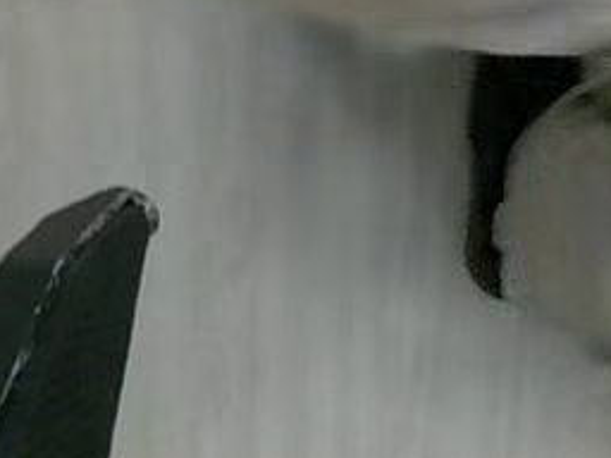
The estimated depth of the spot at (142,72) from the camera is 25.7 in.
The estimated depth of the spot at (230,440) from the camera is 29.1 in.
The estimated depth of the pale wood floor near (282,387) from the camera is 28.3 in.
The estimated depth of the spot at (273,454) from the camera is 29.1 in.
